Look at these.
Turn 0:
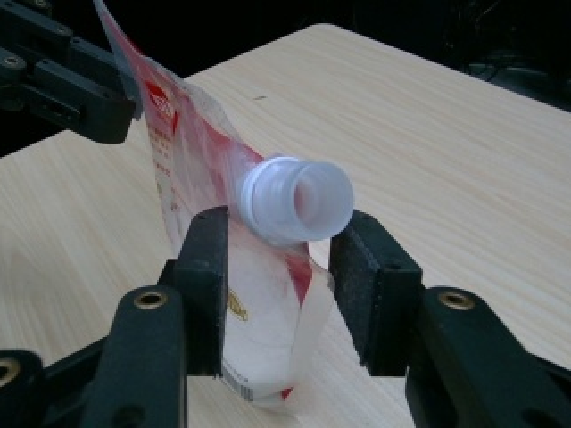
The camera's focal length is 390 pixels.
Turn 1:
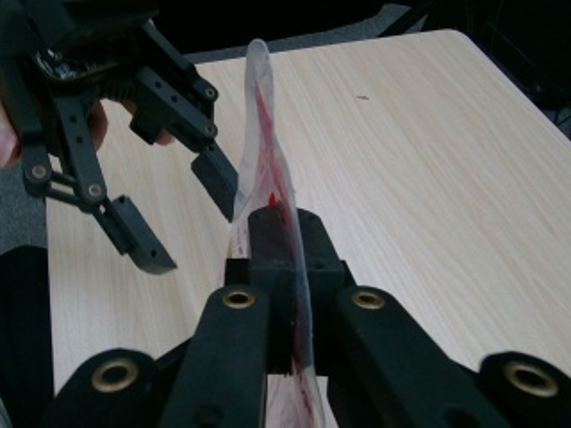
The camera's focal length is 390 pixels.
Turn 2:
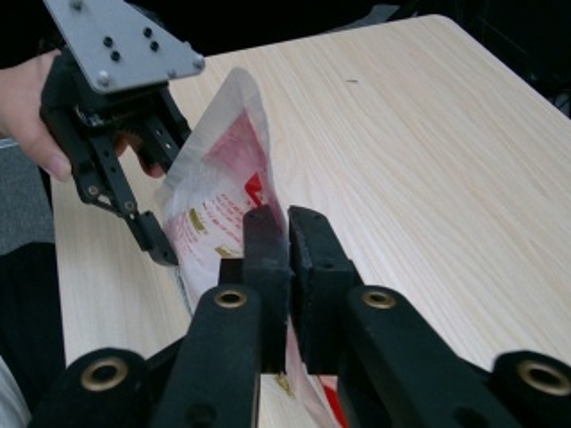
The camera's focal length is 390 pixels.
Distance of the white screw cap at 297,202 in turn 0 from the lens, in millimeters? 82
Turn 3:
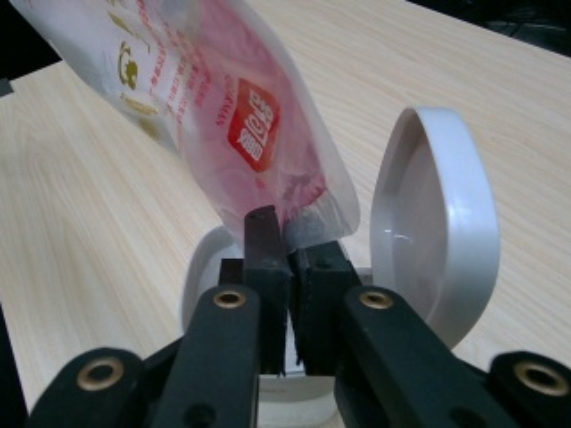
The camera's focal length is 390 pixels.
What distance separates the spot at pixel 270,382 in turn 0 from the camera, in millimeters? 178
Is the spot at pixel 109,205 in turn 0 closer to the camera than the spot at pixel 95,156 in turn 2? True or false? False
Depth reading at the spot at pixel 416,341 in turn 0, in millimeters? 77
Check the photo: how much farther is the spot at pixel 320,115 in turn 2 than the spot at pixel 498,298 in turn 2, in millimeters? 114
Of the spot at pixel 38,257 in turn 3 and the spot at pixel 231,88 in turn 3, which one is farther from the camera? spot at pixel 38,257 in turn 3
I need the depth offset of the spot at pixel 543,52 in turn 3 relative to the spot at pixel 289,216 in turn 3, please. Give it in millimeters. 351
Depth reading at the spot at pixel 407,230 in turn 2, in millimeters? 387
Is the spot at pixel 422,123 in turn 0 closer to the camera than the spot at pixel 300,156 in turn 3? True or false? False
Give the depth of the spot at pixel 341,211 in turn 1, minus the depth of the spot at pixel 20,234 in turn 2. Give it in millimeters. -608
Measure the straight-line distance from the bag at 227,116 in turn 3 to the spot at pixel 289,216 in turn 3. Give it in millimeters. 41
